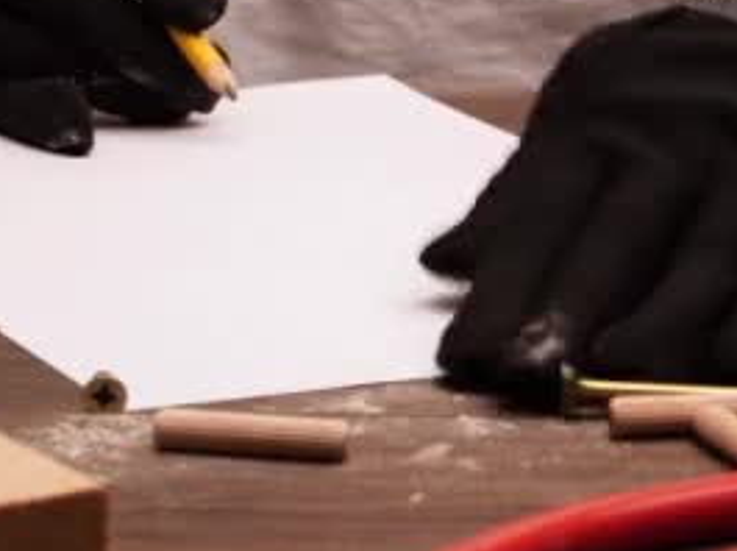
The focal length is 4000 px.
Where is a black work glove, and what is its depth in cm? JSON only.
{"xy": [713, 146], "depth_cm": 102.2}
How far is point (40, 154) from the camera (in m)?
1.199
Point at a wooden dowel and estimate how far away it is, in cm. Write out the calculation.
Pixel: (251, 435)
Opposite edges: (154, 427), (343, 441)
Span in the image = √((343 − 154)² + (441 − 427)²) = 190 px
Real span ≈ 4.3 cm
Depth = focal length × real span / span in the image = 4000 × 4.3 / 190 = 90.5 cm
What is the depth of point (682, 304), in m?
0.973
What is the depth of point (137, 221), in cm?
111.5
